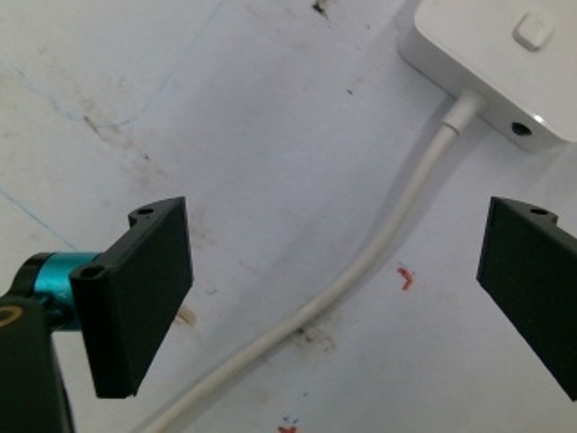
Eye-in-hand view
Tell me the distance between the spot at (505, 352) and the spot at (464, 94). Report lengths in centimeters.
The real-world distance between the spot at (505, 352) and the spot at (464, 94) is approximately 12.4 cm.
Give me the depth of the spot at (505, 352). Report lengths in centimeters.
Relative to the camera, the spot at (505, 352) sits at a depth of 18.5 cm.
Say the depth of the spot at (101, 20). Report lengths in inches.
The spot at (101, 20) sits 7.7 in from the camera.
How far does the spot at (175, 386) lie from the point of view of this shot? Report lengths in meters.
In this image, the depth of the spot at (175, 386) is roughly 0.200 m.
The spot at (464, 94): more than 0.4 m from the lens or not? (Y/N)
N
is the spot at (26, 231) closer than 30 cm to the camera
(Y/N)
Y
